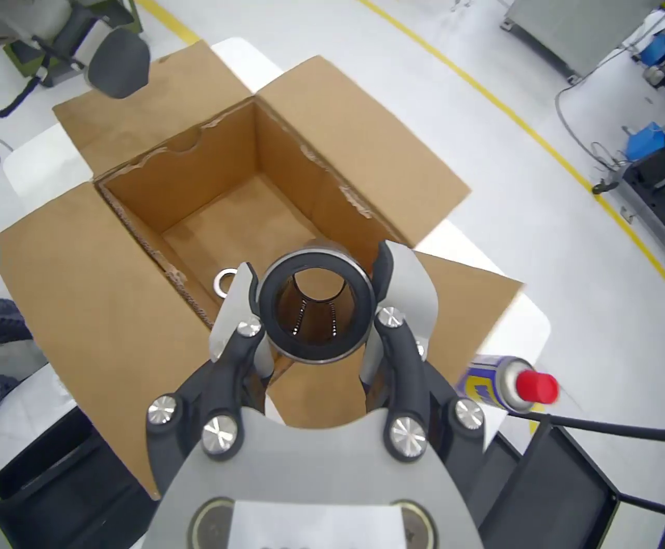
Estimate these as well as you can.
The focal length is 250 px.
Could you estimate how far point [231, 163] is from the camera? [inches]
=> 15.9 in.
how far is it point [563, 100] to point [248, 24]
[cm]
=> 275.0 cm.
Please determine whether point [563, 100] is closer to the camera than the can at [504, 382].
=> No.
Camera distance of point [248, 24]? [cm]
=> 159.2 cm.
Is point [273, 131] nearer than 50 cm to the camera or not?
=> Yes.
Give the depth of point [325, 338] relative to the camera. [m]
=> 0.103 m.
